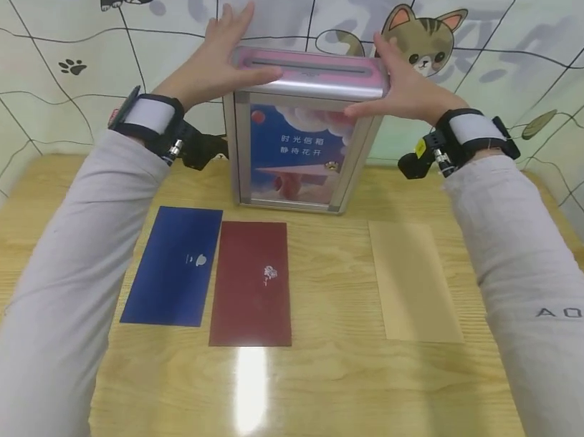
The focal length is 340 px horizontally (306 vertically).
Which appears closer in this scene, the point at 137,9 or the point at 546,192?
the point at 137,9

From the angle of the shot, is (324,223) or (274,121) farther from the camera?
(324,223)

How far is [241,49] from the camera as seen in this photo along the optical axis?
16.10 inches

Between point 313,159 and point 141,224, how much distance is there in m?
0.271

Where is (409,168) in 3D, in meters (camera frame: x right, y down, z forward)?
(0.130, -0.062, 0.381)

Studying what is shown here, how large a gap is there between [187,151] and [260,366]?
1.012 feet

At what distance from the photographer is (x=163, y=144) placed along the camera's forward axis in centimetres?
30.4

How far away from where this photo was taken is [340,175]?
506 mm

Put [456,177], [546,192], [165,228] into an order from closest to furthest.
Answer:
[456,177], [165,228], [546,192]

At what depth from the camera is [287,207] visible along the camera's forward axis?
0.598m

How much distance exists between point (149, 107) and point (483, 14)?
1.386 ft

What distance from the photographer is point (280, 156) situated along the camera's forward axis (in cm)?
48.2

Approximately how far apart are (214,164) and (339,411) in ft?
1.620

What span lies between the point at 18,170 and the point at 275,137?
0.465 m

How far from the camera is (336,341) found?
46.4 cm

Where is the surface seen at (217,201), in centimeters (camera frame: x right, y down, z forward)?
(-13.0, -3.4, 59.2)

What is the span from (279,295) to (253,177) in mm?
201

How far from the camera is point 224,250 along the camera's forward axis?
1.754 feet

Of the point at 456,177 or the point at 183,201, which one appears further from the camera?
the point at 183,201

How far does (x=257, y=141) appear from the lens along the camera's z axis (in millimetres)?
458

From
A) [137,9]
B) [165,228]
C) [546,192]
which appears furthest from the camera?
[546,192]

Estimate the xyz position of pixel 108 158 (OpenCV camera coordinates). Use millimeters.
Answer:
(-145, -53, 263)

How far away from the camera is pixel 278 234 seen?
56.6 cm
